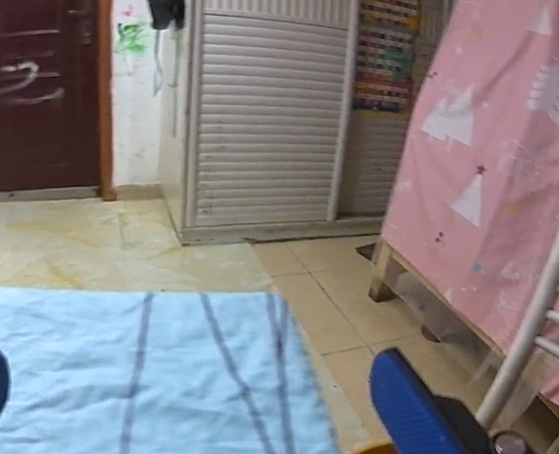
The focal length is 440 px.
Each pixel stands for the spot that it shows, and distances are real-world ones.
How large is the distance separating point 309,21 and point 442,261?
113.4 cm

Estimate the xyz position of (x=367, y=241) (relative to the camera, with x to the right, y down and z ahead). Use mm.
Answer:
(461, 70, 2280)

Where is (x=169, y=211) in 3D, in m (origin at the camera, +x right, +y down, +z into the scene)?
(-0.558, -0.081, 2.219)

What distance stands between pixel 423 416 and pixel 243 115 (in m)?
1.84

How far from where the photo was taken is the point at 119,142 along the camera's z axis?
2297mm

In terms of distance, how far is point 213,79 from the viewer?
5.696 feet

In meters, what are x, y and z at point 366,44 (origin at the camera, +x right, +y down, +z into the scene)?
(0.443, -0.860, 1.968)

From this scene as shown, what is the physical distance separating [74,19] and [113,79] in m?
0.40

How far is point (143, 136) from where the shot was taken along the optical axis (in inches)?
91.63

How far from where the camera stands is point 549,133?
109.1 centimetres

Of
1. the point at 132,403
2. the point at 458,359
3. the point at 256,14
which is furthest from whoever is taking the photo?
the point at 256,14

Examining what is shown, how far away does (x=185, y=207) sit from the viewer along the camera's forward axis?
76.28 inches

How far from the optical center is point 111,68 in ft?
6.88

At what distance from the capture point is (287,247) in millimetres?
2117

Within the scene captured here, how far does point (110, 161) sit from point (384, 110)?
58.90 inches

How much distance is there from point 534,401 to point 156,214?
6.487ft

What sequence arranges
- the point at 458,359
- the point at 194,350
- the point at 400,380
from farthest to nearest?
1. the point at 458,359
2. the point at 194,350
3. the point at 400,380

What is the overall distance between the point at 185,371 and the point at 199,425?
0.05 metres

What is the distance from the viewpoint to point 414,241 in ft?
5.00

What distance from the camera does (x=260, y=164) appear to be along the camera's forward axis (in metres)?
1.98

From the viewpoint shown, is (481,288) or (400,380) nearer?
(400,380)

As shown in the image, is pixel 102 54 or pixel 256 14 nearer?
pixel 256 14

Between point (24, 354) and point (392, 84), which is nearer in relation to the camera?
point (24, 354)
